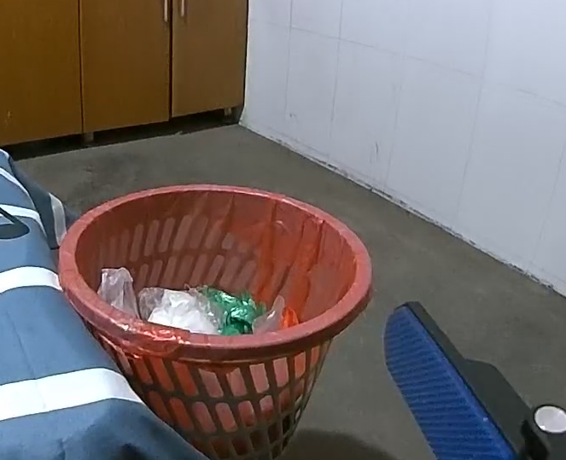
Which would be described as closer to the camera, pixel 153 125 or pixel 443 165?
pixel 443 165

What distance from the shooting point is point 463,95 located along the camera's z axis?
142.8cm

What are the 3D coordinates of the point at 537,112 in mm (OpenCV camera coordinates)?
(691, -282, 1261)

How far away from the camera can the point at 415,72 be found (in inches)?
60.72

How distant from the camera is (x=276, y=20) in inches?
78.03

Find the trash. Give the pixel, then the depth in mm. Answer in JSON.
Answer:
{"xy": [195, 306], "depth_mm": 446}

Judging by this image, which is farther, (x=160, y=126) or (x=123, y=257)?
(x=160, y=126)

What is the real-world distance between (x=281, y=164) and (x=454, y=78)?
0.771m

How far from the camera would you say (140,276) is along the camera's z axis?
565mm

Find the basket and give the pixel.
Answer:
(341, 281)

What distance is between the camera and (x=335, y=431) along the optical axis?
87.7 cm

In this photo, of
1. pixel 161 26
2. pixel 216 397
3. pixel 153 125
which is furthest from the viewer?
pixel 153 125

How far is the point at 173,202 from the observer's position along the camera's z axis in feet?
1.864

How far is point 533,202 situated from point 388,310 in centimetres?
52.4

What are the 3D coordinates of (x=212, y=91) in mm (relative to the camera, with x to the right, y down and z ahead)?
(-291, -588, 2172)

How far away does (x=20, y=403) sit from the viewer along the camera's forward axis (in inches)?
10.73

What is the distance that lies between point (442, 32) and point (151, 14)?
1094mm

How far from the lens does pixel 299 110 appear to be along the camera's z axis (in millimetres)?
2021

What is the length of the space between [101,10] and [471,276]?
5.022ft
